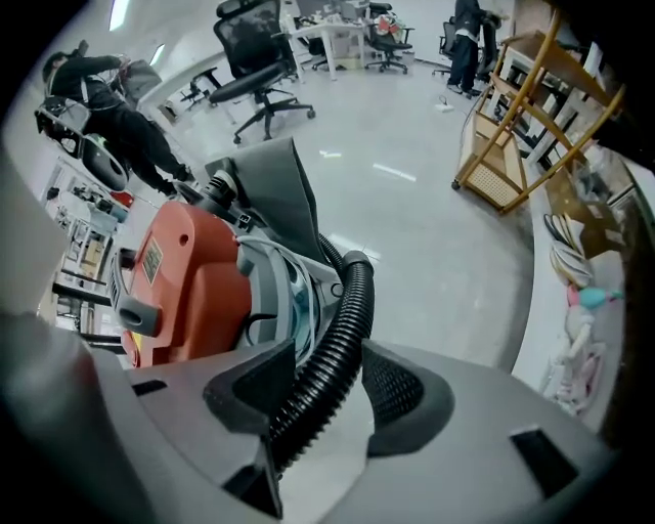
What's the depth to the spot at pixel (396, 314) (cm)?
~45.2 cm
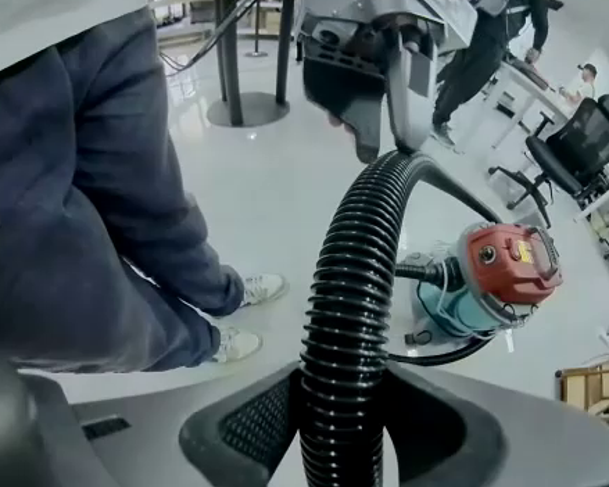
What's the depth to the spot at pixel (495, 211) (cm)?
~103.0 cm
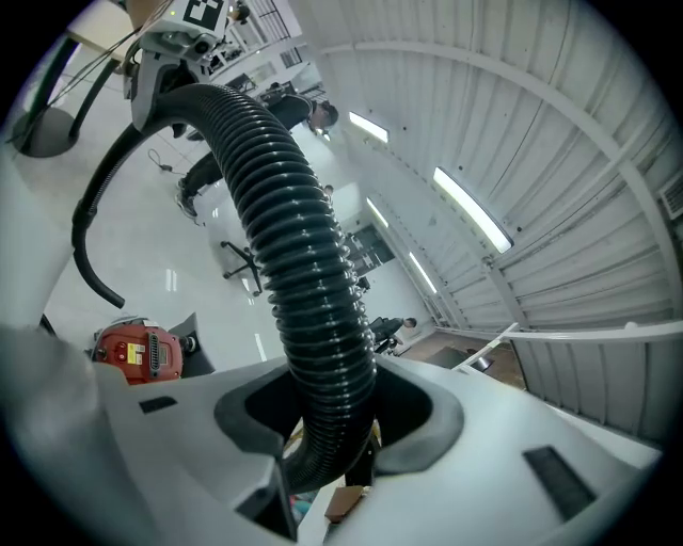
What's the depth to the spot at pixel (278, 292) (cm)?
~6.5 cm
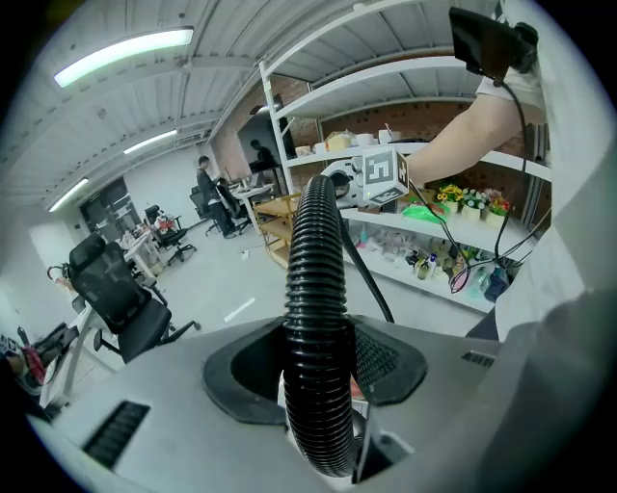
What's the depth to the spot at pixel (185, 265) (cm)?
~209.5 cm
